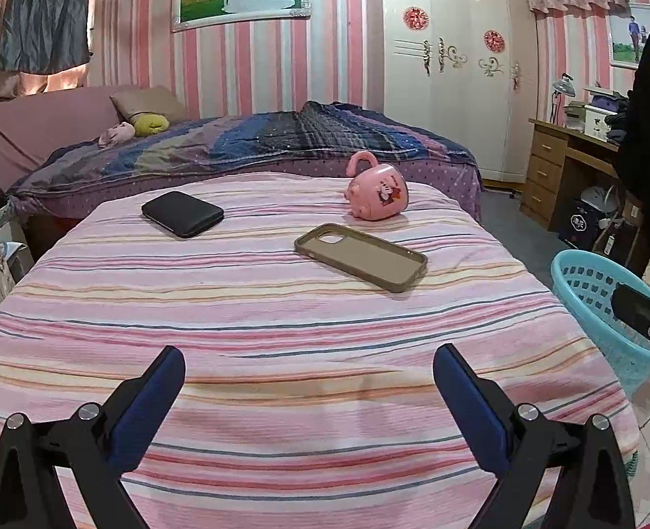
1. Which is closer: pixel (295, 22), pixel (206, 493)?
pixel (206, 493)
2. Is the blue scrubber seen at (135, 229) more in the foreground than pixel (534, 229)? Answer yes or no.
can't see any blue scrubber
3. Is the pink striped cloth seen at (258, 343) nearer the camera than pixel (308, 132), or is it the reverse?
pink striped cloth seen at (258, 343)
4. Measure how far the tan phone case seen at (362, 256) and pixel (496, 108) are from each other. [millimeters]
2681
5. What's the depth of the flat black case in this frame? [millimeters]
427
